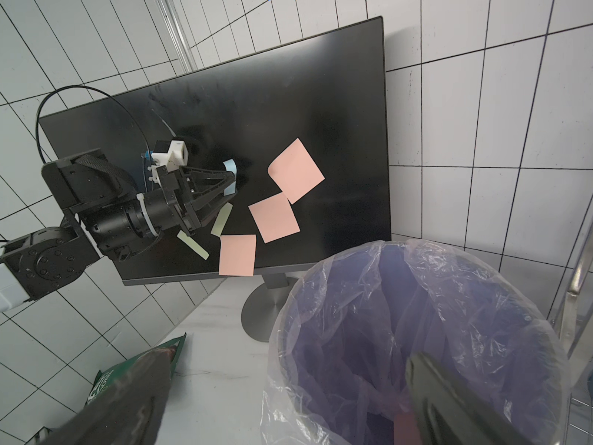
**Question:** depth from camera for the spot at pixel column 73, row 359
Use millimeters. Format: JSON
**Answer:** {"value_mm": 593}

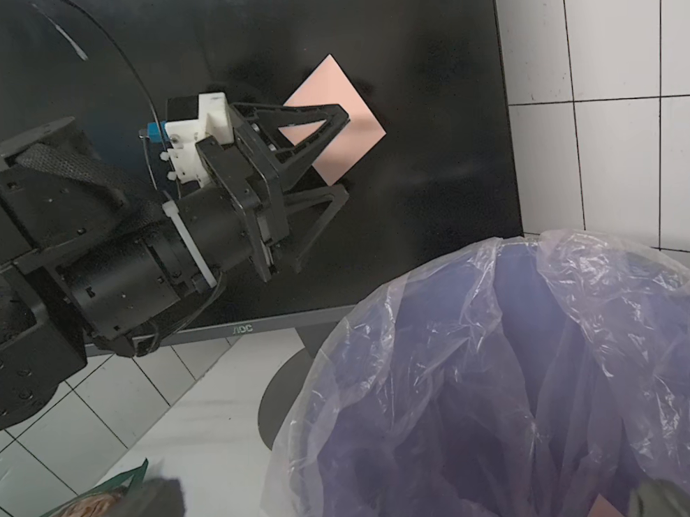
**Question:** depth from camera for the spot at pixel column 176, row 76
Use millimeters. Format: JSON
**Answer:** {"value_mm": 427}

